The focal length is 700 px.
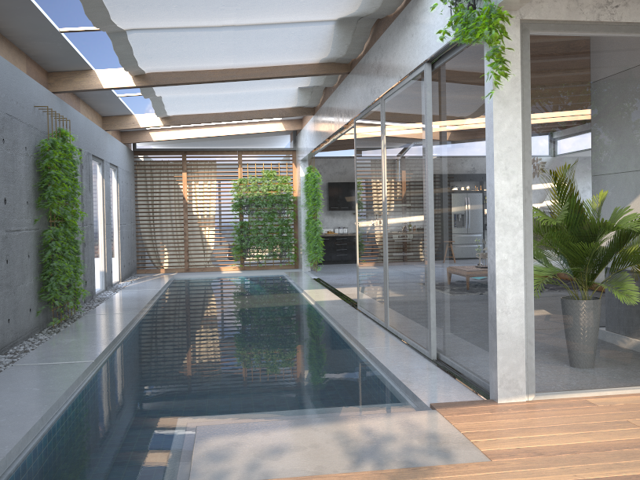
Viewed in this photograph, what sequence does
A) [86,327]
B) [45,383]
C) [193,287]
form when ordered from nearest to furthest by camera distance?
1. [45,383]
2. [86,327]
3. [193,287]

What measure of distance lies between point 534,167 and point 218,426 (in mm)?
2763

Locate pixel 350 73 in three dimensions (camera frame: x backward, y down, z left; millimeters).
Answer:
(-10033, -2411, -445)

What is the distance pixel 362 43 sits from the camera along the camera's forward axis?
29.2ft

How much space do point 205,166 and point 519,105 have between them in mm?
14326

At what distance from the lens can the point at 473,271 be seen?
18.0 ft

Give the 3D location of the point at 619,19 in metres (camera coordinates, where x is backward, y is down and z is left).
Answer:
(-4.84, -1.56, -2.12)

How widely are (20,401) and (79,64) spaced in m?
5.47

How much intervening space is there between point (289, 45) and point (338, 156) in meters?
11.2

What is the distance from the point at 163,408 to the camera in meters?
5.24

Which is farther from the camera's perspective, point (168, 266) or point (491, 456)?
point (168, 266)

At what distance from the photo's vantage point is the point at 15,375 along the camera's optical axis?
20.3ft

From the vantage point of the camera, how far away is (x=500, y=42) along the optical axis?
4437mm

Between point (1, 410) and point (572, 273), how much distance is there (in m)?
4.18

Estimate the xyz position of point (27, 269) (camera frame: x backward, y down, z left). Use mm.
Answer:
(-8110, 341, 3348)

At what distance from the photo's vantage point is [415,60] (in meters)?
6.63

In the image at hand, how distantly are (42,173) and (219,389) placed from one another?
13.4 feet

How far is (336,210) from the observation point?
20.0 meters

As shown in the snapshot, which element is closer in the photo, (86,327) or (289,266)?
(86,327)

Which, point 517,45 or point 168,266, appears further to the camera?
point 168,266

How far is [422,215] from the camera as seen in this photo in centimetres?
656

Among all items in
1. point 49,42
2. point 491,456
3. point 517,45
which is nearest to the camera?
point 491,456

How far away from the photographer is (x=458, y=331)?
5894 mm
